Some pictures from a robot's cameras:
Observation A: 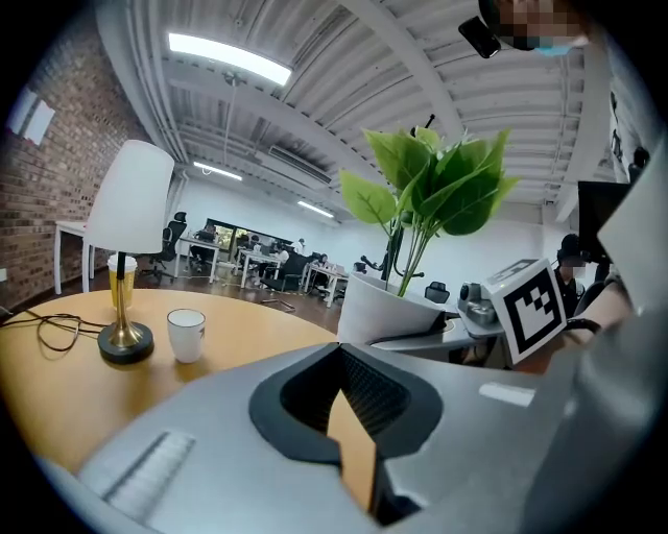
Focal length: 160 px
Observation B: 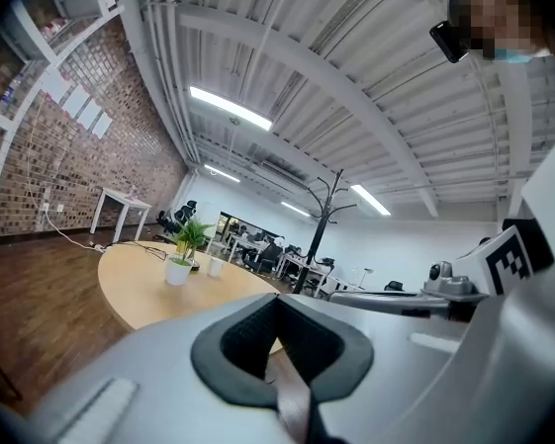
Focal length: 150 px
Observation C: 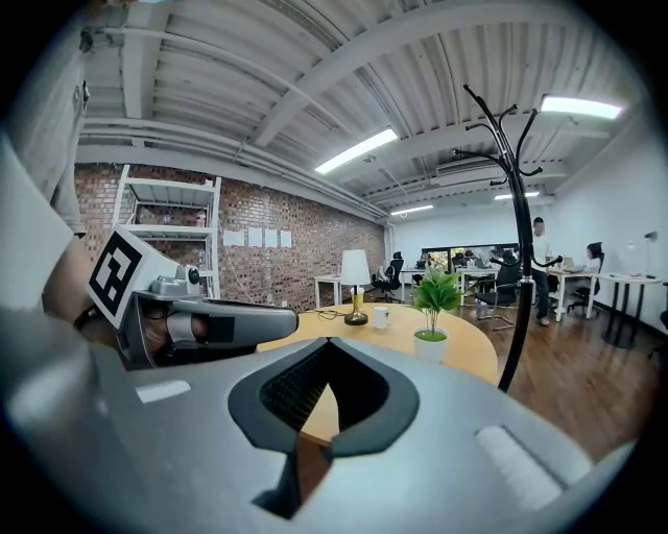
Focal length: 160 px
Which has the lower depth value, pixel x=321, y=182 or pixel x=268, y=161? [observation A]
Pixel x=268, y=161, I think.

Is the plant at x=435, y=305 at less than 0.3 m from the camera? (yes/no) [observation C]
No.

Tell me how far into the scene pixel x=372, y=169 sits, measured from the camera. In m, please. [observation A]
It's roughly 2.70 m from the lens.

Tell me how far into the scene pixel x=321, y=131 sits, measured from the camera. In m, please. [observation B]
Looks like 2.24 m.

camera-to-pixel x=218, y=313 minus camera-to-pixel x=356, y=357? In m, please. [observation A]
0.38 m more distance.

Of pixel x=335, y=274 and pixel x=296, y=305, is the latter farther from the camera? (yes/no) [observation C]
No.

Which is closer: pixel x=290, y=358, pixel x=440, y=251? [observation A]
Pixel x=290, y=358.

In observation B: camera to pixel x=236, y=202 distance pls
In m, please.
The camera is 4.99 m from pixel x=236, y=202.

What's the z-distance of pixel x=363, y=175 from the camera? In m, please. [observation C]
3.34 m or so.

